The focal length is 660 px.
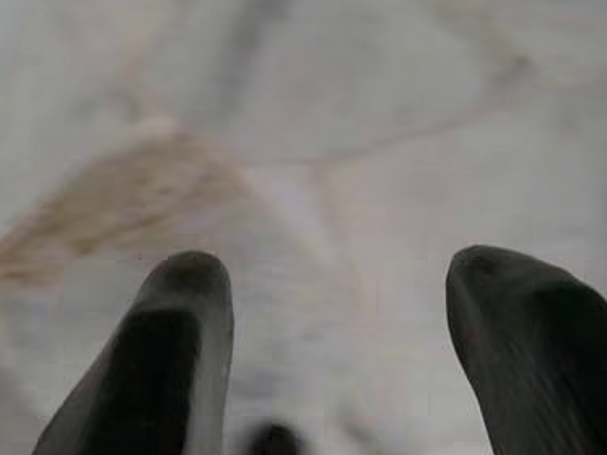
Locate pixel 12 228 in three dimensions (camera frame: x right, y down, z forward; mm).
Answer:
(-332, 1, 732)

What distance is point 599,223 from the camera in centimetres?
80.3

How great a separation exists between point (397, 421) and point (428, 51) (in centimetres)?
44.8

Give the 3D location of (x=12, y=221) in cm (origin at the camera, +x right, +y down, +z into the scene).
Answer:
(-33.3, -0.6, 73.6)

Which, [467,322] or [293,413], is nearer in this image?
[467,322]

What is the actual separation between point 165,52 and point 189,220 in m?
0.220

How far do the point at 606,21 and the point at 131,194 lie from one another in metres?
0.631

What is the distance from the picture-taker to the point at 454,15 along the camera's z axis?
2.750ft

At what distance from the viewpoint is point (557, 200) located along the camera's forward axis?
80.4 cm

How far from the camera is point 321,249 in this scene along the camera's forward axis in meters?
0.739

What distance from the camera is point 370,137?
0.797 metres

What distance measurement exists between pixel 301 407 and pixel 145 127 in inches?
14.54

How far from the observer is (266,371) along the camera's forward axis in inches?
27.07

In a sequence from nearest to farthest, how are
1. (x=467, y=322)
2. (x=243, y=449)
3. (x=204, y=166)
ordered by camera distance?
(x=467, y=322)
(x=243, y=449)
(x=204, y=166)

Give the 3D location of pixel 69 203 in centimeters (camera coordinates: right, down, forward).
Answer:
(-26.9, -2.7, 74.3)

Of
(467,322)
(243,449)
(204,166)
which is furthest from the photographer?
(204,166)

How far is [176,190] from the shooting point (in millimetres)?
750

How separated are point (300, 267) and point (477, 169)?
0.252 metres

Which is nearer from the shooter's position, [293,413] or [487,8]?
[293,413]

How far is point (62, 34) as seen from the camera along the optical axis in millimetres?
800

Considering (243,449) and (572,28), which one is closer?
(243,449)

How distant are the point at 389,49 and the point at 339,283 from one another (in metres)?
0.307

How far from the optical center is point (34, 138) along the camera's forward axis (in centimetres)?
76.9
